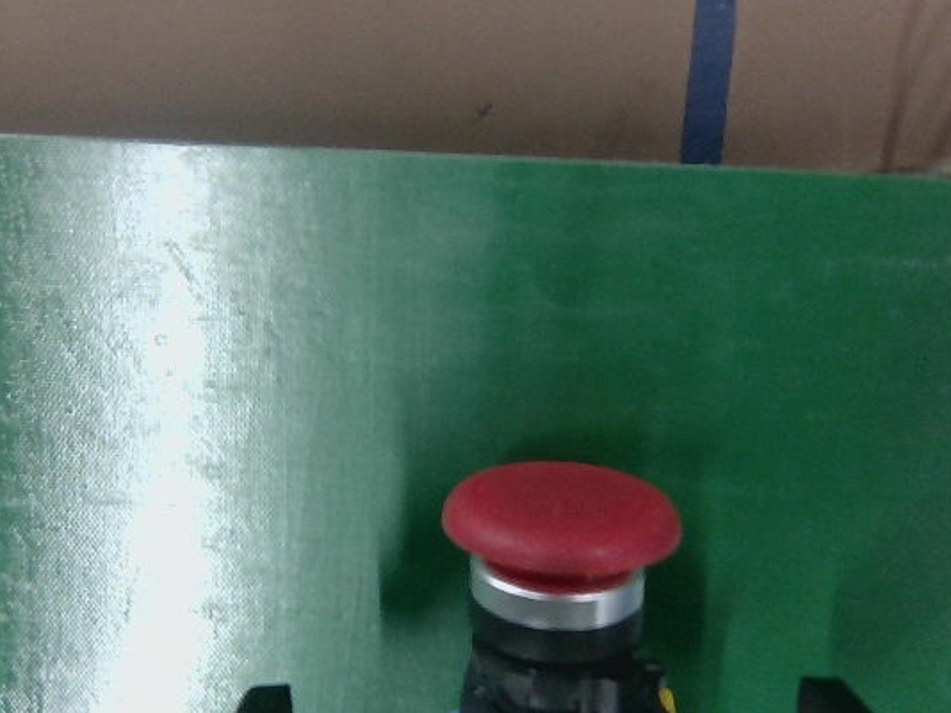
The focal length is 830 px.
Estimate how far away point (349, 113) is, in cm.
21.5
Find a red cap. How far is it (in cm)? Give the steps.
Location: (552, 526)
Endpoints: (444, 527), (681, 527)
Apparent span = 681 - 444 = 237 px
True span ≈ 4.0 cm
Distance = focal length × true span / apparent span = 830 × 4.0 / 237 = 14.0 cm
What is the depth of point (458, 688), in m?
0.17
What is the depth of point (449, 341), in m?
0.15
